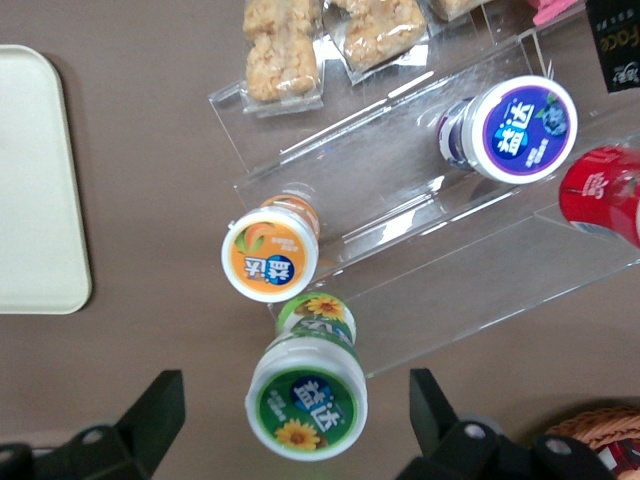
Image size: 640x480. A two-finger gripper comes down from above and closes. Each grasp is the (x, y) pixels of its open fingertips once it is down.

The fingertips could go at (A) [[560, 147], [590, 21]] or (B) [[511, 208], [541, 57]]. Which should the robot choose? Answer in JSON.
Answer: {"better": "B", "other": "slips"}

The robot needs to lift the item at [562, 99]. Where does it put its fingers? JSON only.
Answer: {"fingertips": [[499, 65], [505, 198]]}

